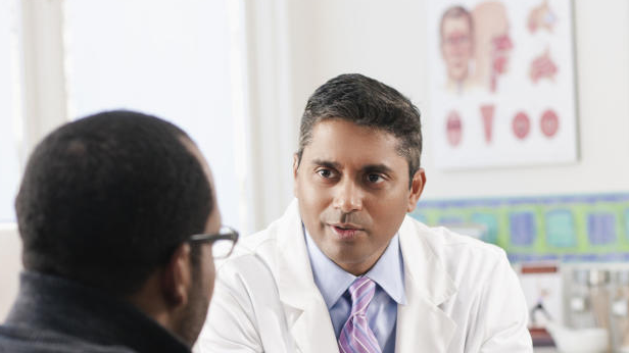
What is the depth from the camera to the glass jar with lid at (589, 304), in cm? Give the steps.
Opposite edges: (599, 268), (602, 352)
Real size across the line of sight ≈ 27.5 cm
Apparent size = √((602 - 599)² + (352 - 268)²) = 84 px
Focal length ≈ 1110 px
Distance from the camera = focal length · real size / apparent size = 1110 · 27.5 / 84 = 363.4 cm
